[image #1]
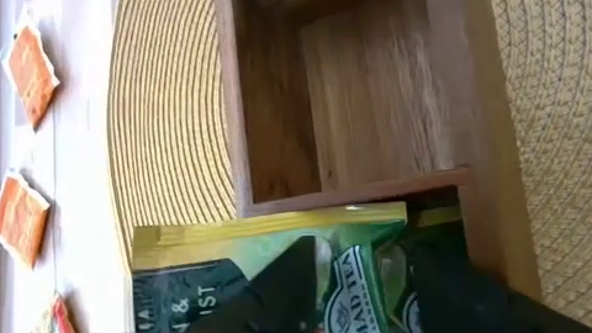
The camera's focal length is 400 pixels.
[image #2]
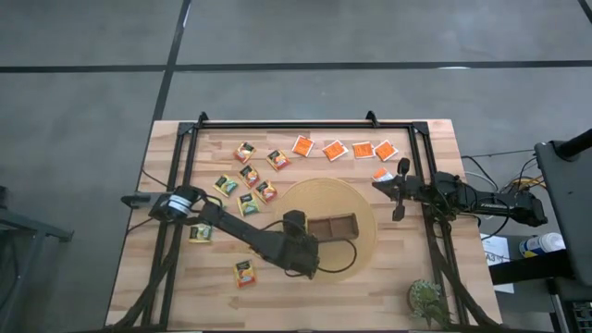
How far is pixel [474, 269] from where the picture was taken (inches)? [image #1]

around 3.2 inches

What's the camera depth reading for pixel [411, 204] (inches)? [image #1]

around 4.0 inches

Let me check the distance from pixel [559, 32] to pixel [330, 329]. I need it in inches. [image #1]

around 4.5 inches

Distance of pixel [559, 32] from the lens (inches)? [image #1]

around 4.7 inches

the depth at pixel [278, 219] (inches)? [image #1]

around 4.3 inches

